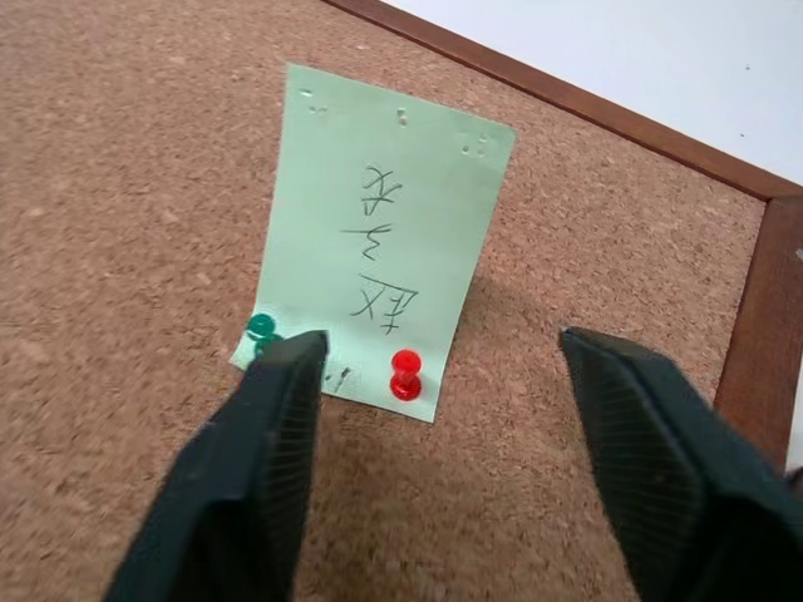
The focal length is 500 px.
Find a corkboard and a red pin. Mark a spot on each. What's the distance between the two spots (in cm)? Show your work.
Corkboard: at (127, 188), depth ≈ 14.6 cm
Red pin: at (404, 374), depth ≈ 11.5 cm
Offset across the image ≈ 9.6 cm
Depth offset = 14.6 − 11.5 = 3.1 cm
Straight-line distance = √(offset across the image² + depth offset²) = √(9.6² + 3.1²) = 10.1 cm
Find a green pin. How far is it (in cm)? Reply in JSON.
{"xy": [261, 329], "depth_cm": 11.1}
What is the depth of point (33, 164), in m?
0.146
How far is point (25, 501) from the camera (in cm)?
9.5
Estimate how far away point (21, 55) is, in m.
0.177
